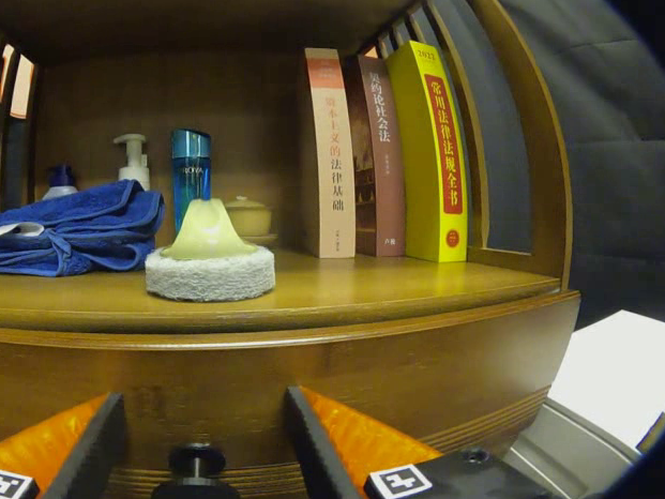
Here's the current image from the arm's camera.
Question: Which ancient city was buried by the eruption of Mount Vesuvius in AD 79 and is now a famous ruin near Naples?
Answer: Pompeii

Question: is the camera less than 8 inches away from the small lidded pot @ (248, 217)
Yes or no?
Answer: No.

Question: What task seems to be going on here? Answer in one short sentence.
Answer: A gripper seems to be reaching toward a wooden shelf to handle or tidy the things on it.

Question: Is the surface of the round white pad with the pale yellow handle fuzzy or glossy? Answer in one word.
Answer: Fuzzy

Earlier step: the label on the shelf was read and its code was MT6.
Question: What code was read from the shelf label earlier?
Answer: MT6

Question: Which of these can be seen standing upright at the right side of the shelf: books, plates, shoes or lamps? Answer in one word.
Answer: Books

